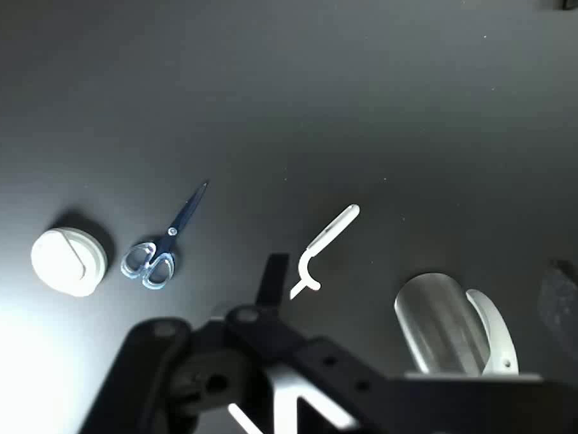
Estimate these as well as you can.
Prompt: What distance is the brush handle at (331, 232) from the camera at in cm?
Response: Roughly 58.0 centimetres.

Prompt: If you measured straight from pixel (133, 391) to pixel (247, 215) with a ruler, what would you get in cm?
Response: Roughly 50.2 centimetres.

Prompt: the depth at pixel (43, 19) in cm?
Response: Roughly 51.4 centimetres.

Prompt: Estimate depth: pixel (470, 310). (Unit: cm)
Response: Roughly 54.3 centimetres.

